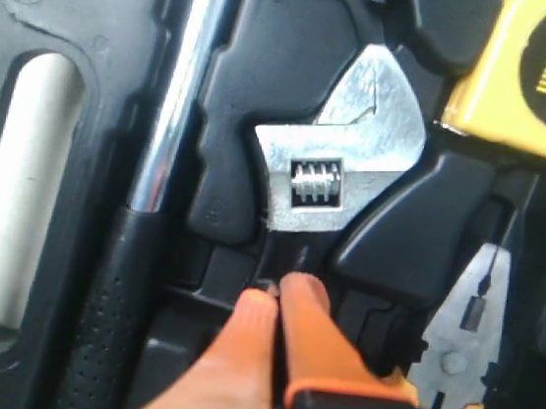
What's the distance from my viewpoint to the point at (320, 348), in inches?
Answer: It's 3.3 inches away.
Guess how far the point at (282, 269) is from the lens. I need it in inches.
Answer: Its depth is about 5.8 inches.
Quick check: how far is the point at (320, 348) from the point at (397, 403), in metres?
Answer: ~0.018 metres
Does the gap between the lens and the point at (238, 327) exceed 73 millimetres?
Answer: yes
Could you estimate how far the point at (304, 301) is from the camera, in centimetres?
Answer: It's roughly 10.1 centimetres from the lens.
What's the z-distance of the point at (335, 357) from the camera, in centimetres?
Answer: Maybe 8.2 centimetres.
